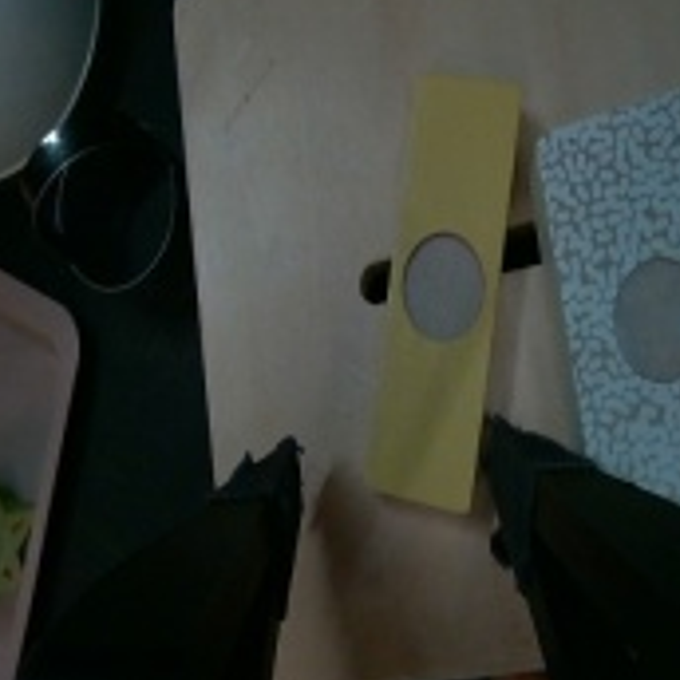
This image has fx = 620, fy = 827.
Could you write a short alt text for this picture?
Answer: A dark two-fingered gripper reaches over a pale wooden board holding a yellow block with a round grey spot.
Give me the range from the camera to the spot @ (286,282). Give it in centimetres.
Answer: about 16.4 centimetres
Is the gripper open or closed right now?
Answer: It's open.
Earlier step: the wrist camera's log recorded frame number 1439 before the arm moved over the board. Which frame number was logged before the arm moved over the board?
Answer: Frame 1439
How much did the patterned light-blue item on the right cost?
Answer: The photo doesn't show its price, so I can't tell.
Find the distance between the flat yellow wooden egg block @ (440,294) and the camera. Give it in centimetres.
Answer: about 14.5 centimetres
